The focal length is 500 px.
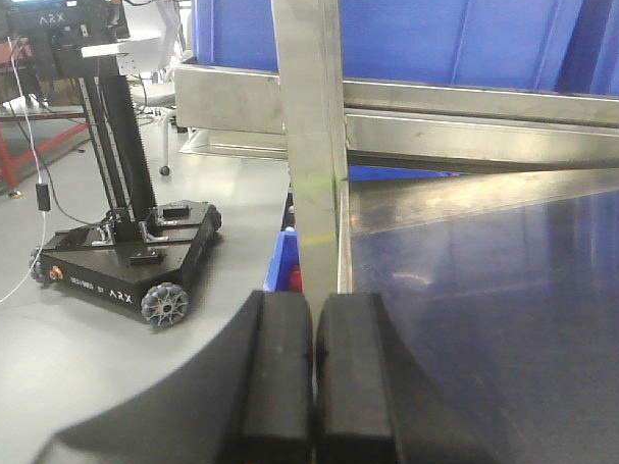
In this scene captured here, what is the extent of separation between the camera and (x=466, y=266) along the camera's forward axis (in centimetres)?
39.4

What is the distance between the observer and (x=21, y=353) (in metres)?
1.235

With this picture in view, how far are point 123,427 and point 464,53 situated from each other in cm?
61.6

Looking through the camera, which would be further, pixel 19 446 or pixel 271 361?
pixel 19 446

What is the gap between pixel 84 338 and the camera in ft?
4.163

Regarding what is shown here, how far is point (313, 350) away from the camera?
0.311 feet

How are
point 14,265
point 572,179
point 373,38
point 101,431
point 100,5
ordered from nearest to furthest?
point 101,431 → point 572,179 → point 373,38 → point 100,5 → point 14,265

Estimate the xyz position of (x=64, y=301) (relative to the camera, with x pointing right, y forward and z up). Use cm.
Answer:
(-64.4, 133.2, -18.2)

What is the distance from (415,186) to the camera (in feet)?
1.765

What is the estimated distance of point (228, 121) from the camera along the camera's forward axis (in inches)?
22.82

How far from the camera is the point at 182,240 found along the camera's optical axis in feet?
4.587

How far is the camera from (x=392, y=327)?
98 millimetres

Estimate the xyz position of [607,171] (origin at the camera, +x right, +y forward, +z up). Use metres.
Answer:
(0.313, 0.536, 0.064)

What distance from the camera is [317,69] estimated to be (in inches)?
19.88

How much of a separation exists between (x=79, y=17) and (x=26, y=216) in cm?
132.0

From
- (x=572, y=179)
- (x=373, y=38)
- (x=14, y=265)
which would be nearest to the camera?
(x=572, y=179)

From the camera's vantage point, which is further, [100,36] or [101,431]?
[100,36]

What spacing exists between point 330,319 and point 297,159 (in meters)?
0.461

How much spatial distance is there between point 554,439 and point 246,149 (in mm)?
443

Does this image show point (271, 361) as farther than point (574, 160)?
No

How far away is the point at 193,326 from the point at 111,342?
20.7 cm

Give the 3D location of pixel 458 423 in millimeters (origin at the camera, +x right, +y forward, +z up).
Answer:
(21, 73, -27)

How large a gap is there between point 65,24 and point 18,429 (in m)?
0.895
